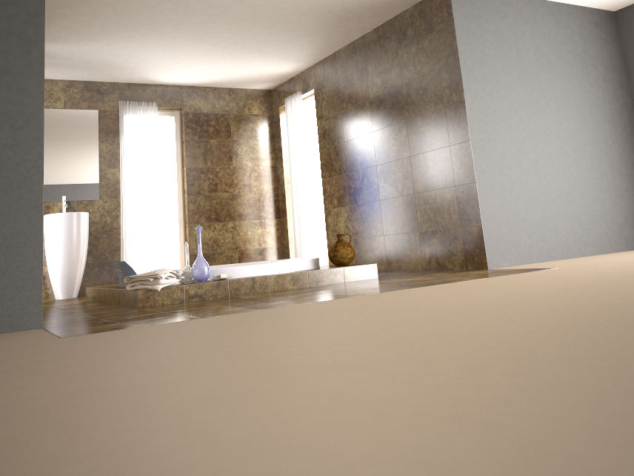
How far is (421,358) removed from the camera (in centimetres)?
175

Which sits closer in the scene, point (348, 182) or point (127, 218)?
point (348, 182)

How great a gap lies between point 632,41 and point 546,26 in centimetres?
114

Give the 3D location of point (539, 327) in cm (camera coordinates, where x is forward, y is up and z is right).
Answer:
(207, -27, 69)

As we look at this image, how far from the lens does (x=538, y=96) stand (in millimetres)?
5824

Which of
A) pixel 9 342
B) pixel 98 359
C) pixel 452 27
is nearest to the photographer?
pixel 98 359

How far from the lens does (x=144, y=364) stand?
2105 millimetres

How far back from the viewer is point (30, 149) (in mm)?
3738

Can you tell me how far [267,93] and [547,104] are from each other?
4106 mm

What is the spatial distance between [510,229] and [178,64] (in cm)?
413

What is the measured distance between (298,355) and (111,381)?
52 centimetres

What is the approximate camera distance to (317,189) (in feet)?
28.2

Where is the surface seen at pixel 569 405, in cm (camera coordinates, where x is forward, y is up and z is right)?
(117, -28, 44)

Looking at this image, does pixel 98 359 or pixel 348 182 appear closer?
pixel 98 359

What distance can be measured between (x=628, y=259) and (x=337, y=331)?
3.39 m

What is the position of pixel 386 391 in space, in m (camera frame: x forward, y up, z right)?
(1.42, -0.31, 0.15)

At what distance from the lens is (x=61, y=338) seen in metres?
3.13

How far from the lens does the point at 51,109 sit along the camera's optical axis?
7.37 meters

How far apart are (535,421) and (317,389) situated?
1.75ft

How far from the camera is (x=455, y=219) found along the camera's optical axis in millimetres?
5655

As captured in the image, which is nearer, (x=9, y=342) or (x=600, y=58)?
(x=9, y=342)

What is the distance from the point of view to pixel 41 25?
377cm

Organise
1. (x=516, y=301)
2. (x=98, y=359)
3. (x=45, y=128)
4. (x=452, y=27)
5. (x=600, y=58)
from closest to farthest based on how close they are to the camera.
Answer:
(x=98, y=359)
(x=516, y=301)
(x=452, y=27)
(x=600, y=58)
(x=45, y=128)
